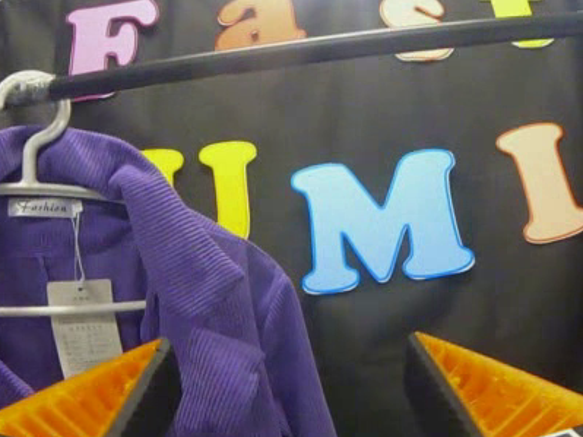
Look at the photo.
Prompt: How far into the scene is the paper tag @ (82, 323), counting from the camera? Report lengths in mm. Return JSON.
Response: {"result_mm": 310}

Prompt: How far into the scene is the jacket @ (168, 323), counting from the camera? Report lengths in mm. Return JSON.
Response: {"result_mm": 301}

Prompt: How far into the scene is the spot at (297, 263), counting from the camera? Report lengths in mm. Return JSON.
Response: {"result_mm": 943}

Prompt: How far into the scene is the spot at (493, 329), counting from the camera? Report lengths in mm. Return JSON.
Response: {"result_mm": 857}

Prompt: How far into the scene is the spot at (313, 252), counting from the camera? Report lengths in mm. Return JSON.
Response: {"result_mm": 941}

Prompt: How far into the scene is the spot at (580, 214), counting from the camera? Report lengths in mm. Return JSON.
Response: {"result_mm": 850}

